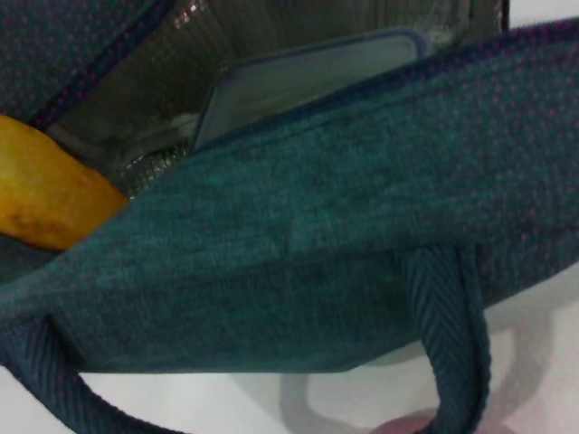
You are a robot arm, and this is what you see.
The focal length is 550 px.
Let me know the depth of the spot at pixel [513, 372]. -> ~241 mm
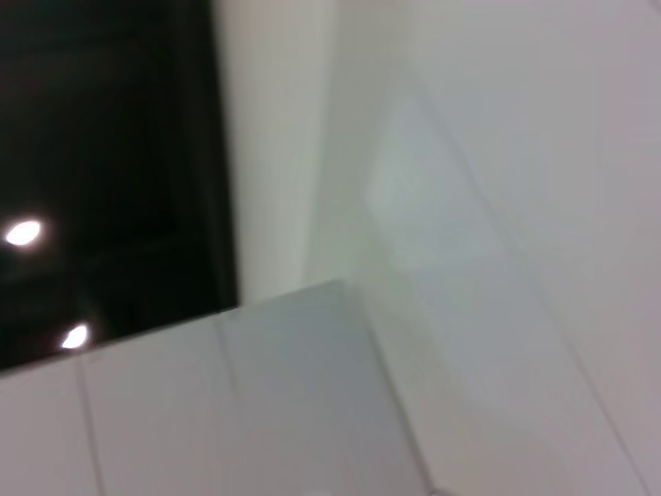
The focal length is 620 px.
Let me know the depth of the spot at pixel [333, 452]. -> ~1153 mm
